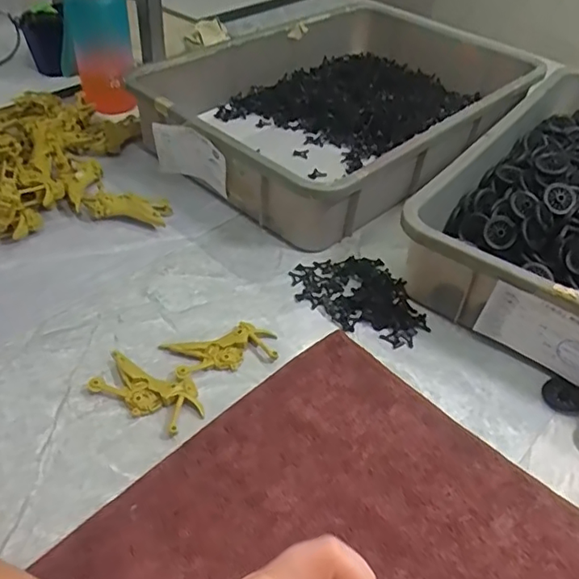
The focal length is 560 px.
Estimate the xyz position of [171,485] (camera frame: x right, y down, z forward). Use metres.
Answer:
(-0.088, 0.147, 0.417)

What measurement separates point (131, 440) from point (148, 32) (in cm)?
73.1

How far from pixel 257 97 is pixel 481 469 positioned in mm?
655

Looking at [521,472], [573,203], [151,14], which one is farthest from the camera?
[151,14]

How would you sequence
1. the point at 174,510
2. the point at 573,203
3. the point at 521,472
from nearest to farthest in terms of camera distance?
the point at 174,510 < the point at 521,472 < the point at 573,203

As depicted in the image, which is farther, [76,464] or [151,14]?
[151,14]

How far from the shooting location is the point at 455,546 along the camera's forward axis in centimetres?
40.0

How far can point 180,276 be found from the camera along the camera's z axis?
60.4 centimetres

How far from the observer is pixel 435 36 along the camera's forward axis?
3.067ft

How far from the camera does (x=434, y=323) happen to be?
57.2cm

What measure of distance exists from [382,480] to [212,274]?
11.14 inches

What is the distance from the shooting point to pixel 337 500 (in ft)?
1.38

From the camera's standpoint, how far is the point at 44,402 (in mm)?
478

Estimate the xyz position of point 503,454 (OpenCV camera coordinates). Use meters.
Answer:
(0.176, 0.136, 0.463)

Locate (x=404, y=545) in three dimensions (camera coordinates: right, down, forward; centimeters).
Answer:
(8.2, 18.3, 40.0)

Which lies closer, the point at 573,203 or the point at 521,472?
the point at 521,472

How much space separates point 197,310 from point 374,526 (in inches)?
10.56

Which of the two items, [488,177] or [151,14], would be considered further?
[151,14]

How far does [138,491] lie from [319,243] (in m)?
0.33

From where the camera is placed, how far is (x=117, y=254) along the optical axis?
0.63 metres

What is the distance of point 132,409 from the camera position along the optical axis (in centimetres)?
47.1

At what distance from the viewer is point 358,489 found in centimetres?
42.7

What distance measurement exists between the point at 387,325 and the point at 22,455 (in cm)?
34.5
